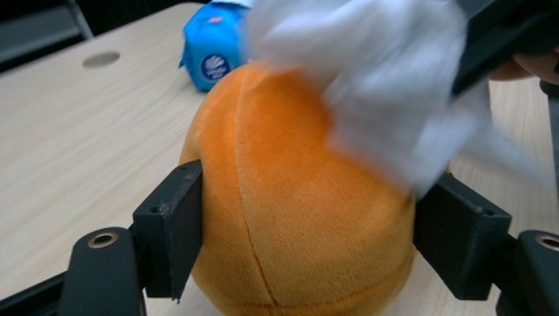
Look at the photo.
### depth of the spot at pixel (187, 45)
Approx. 28.4 cm

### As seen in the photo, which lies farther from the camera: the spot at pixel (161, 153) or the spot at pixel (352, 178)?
The spot at pixel (161, 153)

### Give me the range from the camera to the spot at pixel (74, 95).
Approx. 33.2 cm

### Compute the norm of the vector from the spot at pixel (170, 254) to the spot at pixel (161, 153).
Approx. 20.2 cm

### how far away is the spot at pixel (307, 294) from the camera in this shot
Approx. 7.2 cm

